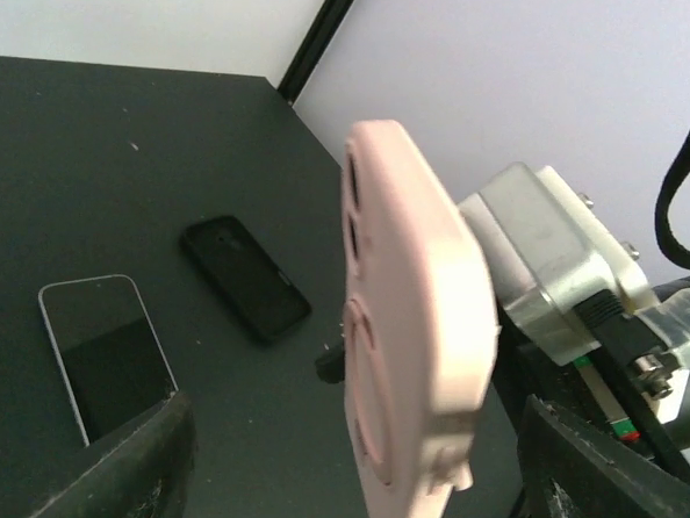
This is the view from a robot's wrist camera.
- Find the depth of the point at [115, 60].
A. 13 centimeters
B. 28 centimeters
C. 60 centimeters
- C. 60 centimeters
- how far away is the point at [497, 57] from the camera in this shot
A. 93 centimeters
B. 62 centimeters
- B. 62 centimeters
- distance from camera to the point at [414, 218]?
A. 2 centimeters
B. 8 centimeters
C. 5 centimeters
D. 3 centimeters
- B. 8 centimeters
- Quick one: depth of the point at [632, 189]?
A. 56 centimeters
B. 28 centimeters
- A. 56 centimeters
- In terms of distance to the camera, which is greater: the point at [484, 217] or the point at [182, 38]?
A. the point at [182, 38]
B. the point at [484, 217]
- A. the point at [182, 38]
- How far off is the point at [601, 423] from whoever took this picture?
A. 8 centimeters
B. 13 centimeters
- B. 13 centimeters
